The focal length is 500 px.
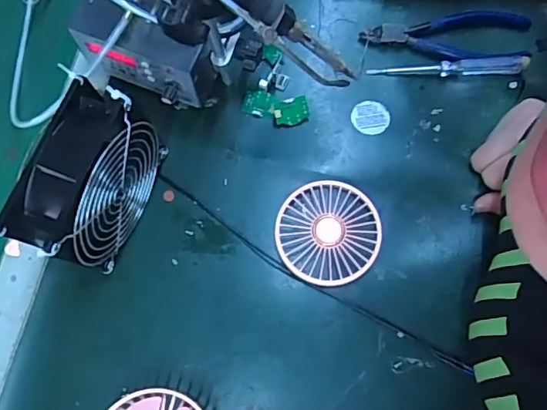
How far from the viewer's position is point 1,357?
40.5 cm

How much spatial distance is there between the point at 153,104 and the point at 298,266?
0.197 m

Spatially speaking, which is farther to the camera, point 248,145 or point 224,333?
point 248,145

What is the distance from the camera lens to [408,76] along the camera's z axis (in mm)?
464

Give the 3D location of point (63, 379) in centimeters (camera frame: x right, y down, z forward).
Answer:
(-16.9, 14.0, 40.2)

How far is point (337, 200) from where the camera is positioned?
432 millimetres

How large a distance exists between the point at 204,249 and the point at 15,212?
15.5 centimetres

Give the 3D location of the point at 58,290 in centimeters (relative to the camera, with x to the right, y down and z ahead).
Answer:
(-17.9, 7.2, 41.7)

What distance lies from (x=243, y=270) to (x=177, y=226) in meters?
0.070

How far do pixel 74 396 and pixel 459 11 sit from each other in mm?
478

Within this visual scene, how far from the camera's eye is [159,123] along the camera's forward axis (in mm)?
454

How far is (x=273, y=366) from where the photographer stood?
1.329ft

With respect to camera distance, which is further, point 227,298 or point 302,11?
point 302,11

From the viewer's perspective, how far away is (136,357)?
0.405 metres

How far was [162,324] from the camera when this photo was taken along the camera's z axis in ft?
1.352

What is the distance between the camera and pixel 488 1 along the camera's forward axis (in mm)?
472

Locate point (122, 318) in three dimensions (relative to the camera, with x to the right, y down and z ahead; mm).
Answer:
(-125, 94, 412)

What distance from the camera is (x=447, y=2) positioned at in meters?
0.473

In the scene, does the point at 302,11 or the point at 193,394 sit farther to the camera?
the point at 302,11

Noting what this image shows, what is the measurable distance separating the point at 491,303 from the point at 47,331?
340 millimetres

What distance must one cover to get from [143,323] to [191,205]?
10.7 centimetres
